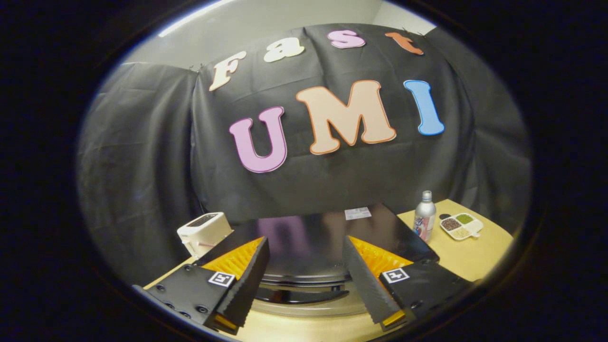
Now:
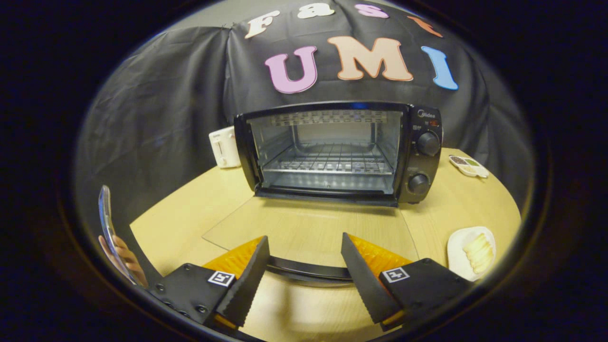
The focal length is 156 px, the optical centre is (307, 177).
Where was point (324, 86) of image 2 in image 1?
[296, 163]
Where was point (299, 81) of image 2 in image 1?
[268, 158]
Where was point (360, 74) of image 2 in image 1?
[335, 144]
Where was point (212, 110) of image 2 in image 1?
[180, 187]
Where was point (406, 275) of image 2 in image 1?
on the gripper
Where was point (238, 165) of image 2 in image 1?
hidden
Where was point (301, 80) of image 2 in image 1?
[270, 156]
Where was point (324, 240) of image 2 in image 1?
out of view
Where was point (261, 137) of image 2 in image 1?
hidden
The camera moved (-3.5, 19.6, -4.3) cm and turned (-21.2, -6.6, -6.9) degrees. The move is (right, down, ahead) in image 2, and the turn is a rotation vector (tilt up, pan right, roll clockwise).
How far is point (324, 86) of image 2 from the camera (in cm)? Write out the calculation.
In image 1: (296, 163)
Lens distortion: too large to triangulate
Depth: about 60.7 cm
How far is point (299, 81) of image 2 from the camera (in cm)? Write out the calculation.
In image 1: (268, 158)
Lens distortion: too large to triangulate
Depth: about 63.2 cm
